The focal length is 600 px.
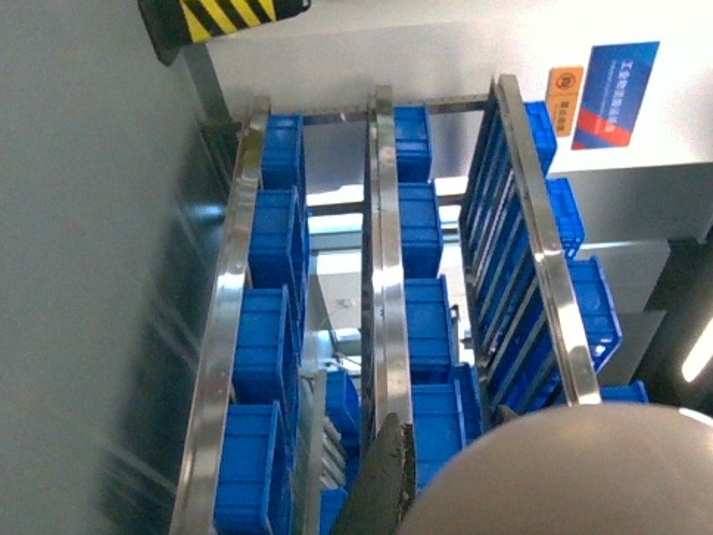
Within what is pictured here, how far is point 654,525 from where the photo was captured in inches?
2.58

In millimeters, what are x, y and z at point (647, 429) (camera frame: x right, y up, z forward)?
(39, -22, 76)

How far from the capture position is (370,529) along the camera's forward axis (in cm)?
8.3

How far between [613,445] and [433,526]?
0.026 m

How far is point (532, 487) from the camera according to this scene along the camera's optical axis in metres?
0.074

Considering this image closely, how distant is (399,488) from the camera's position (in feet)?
0.312

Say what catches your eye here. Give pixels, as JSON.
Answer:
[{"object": "blue sign", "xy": [616, 92]}]

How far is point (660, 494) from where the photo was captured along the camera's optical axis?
0.068 metres

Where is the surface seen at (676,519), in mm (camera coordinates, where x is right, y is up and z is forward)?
(37, -29, 65)

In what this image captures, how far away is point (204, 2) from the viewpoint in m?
2.265

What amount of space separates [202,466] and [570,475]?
5.501ft

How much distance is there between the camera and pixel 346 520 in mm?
84

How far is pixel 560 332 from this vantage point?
1.785m
